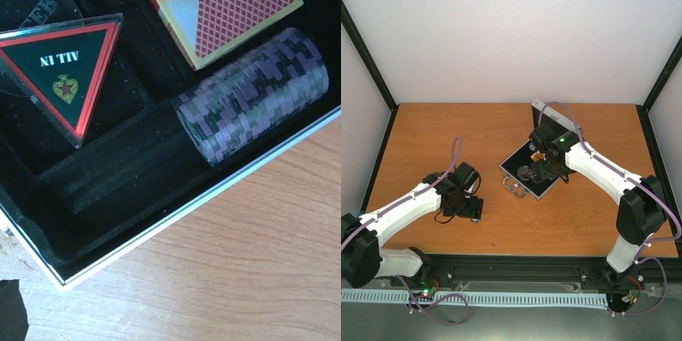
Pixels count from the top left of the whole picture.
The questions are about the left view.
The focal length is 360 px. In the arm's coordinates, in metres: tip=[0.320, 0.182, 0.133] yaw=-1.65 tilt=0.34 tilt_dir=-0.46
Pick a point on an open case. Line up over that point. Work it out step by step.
Open case: at (125, 196)
Going straight down, the gripper lands at: (172, 214)
Offset right in the picture ≈ -0.025 m
Offset up in the picture ≈ 0.006 m
Picture right, in the arm's axes = (cos(yaw), sin(yaw)) = (cos(-1.65), sin(-1.65)) = (-0.079, -0.997)
Picture up, in the arm's axes = (-sin(yaw), cos(yaw)) = (0.997, -0.079)
Move = offset right · picture right + offset up · picture up = -0.025 · (-0.079, -0.997) + 0.006 · (0.997, -0.079) = (0.008, 0.024) m
Target = tip + move = (0.320, 0.182) + (0.008, 0.024) = (0.328, 0.206) m
Distance to move = √(0.008² + 0.024²) = 0.025 m
Lined up before the move (within 0.02 m)? 0.025 ≥ 0.02, so no
